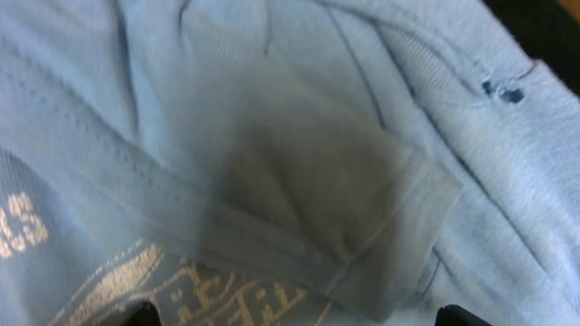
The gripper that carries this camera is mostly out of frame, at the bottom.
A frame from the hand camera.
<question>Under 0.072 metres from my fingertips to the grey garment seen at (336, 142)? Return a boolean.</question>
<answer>true</answer>
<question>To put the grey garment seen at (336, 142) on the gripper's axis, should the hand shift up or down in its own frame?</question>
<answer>up</answer>
